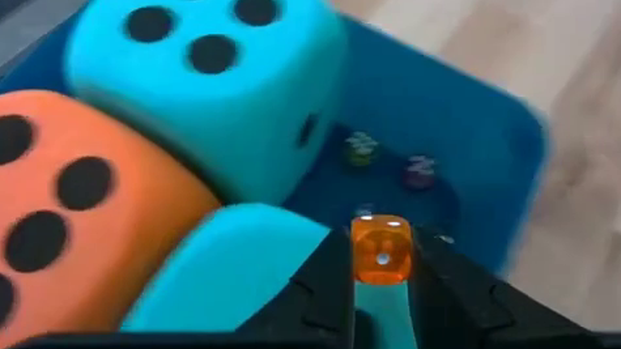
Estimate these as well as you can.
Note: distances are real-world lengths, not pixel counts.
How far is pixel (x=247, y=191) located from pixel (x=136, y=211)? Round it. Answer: The segment joining pixel (x=247, y=191) and pixel (x=136, y=211) has a length of 4 centimetres.
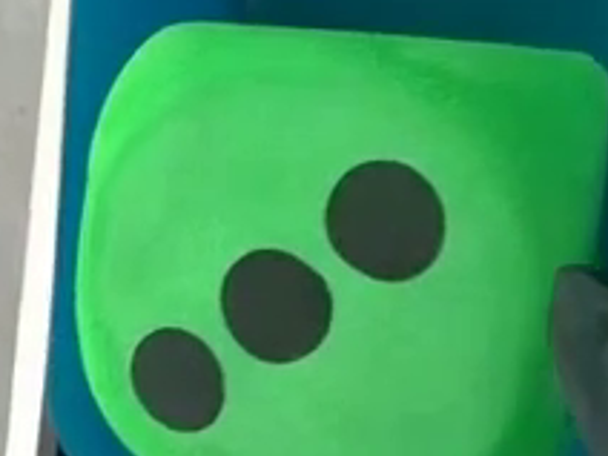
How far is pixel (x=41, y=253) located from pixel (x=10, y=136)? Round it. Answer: The segment joining pixel (x=41, y=253) and pixel (x=10, y=136) has a length of 108 centimetres.
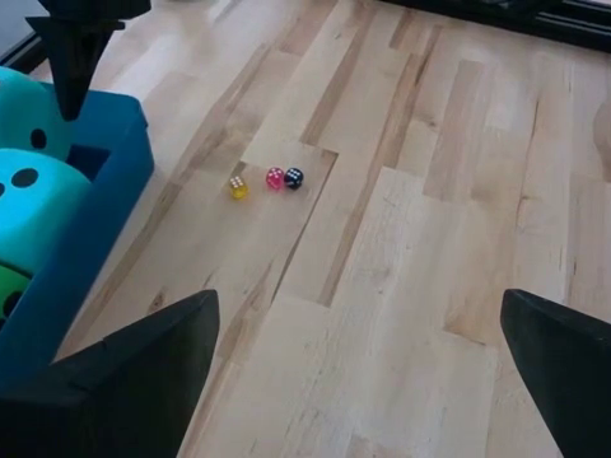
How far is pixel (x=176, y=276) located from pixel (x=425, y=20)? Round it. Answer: The segment joining pixel (x=176, y=276) and pixel (x=425, y=20) has a length of 45 centimetres.
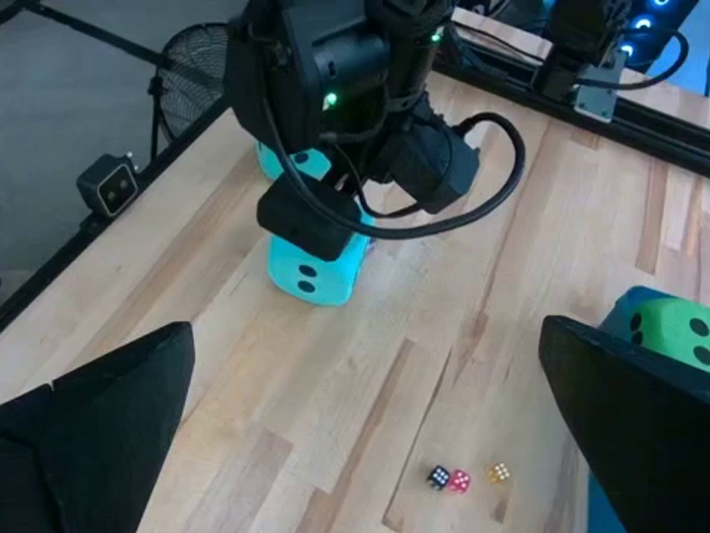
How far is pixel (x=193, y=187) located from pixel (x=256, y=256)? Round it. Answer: The segment joining pixel (x=193, y=187) and pixel (x=256, y=256) has a length of 12 centimetres.
